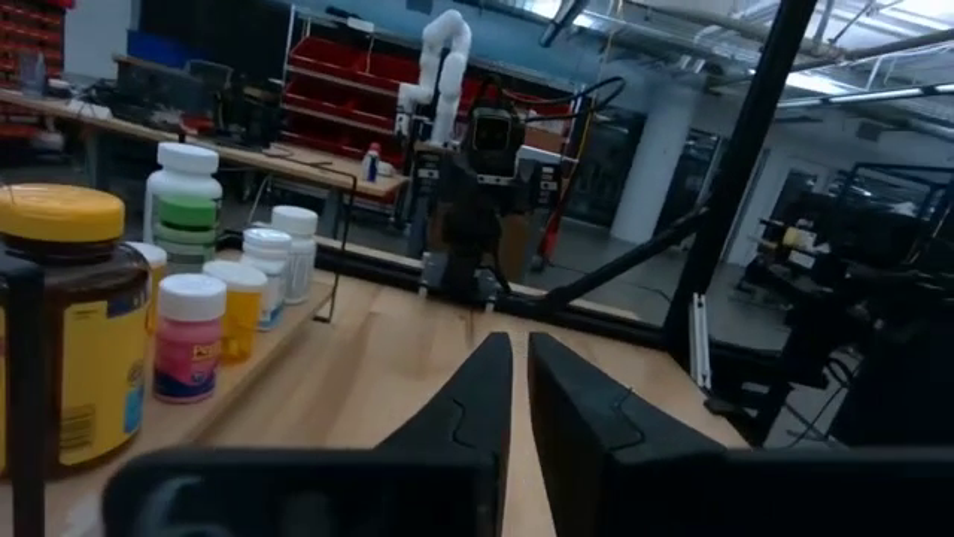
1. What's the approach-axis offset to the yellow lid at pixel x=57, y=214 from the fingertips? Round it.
approximately 11 centimeters
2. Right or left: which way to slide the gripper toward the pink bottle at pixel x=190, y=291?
left
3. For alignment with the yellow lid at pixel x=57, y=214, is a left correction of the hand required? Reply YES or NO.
YES
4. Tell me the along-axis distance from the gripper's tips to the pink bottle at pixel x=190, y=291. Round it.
approximately 18 centimeters
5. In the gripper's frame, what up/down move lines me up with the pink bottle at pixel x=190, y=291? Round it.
down by 6 centimeters
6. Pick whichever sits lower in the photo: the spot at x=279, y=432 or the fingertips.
the spot at x=279, y=432
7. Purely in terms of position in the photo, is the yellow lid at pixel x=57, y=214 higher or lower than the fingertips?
higher
